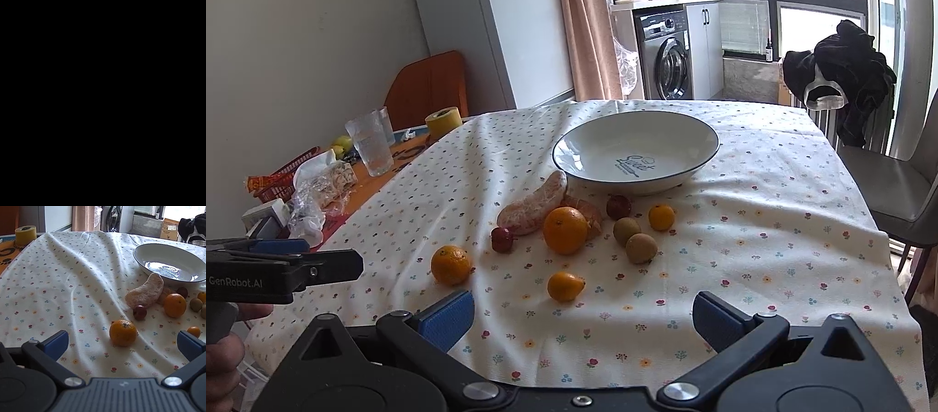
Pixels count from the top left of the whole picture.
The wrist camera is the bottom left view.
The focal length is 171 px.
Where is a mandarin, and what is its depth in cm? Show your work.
Location: (123, 332)
Endpoints: (109, 333), (137, 333)
Size in the image = 137 - 109 = 28 px
Actual size ~ 4.0 cm
Distance from the camera = focal length * actual size / size in the image = 171 * 4.0 / 28 = 24.4 cm
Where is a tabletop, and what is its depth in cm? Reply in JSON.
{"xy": [45, 285], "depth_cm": 33.5}
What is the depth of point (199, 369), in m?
0.065
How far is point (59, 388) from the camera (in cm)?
5.9
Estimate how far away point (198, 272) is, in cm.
43.5
